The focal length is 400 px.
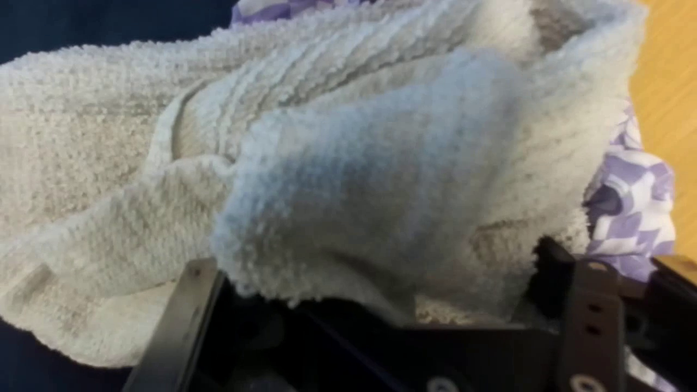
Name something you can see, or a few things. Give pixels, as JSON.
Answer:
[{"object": "towel", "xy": [371, 180]}]

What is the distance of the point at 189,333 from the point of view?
8.6cm

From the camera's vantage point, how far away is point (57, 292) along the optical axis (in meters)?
0.13

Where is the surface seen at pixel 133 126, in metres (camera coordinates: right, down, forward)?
(-0.068, -0.022, 0.125)

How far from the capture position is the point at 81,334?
5.26 inches

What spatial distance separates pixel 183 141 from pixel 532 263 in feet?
0.37

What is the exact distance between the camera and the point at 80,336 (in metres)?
0.13

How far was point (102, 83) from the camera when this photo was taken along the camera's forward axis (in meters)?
0.12

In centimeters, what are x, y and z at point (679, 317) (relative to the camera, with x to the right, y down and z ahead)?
(8.2, 3.0, 10.0)

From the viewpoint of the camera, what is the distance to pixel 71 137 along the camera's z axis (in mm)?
124

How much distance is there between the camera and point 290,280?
101 mm

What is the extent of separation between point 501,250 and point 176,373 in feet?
0.30

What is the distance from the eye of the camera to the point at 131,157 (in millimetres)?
127

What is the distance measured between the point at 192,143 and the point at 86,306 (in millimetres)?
68
